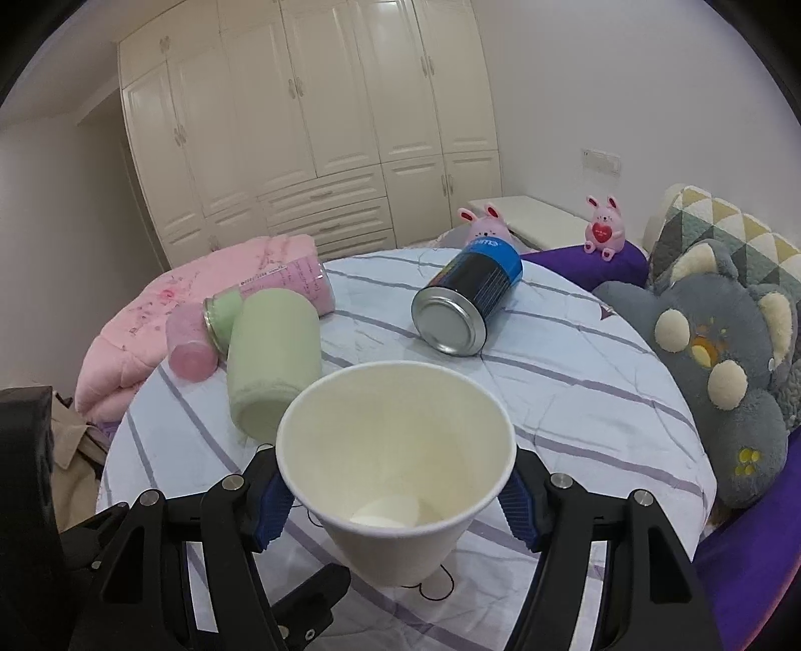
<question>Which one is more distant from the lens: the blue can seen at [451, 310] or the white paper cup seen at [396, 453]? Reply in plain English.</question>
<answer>It's the blue can.</answer>
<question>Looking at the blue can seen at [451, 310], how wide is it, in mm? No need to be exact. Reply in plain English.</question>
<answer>Somewhere near 53 mm.</answer>
